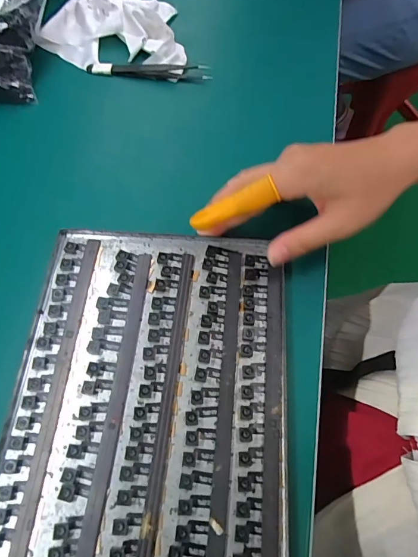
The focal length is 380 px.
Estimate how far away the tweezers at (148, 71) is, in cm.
38.1
